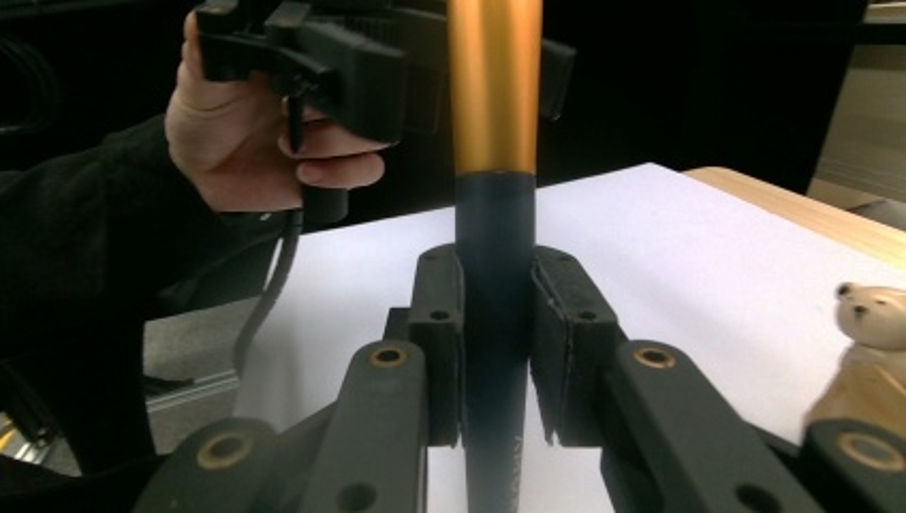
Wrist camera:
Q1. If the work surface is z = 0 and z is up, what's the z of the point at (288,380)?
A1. It's 0.0in up.

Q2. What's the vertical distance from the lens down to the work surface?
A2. It's 8.5in up.

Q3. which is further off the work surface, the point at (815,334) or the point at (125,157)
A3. The point at (125,157) is higher.

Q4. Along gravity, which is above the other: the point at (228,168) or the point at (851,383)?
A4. The point at (228,168) is higher.

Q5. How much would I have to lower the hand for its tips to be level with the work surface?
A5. The tips are 6.1in up.

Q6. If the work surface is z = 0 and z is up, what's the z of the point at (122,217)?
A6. It's 5.5in up.

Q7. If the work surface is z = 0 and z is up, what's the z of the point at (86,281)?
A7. It's 4.2in up.

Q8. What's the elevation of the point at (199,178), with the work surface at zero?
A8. It's 6.3in up.

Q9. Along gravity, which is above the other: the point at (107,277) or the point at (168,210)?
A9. The point at (168,210) is higher.

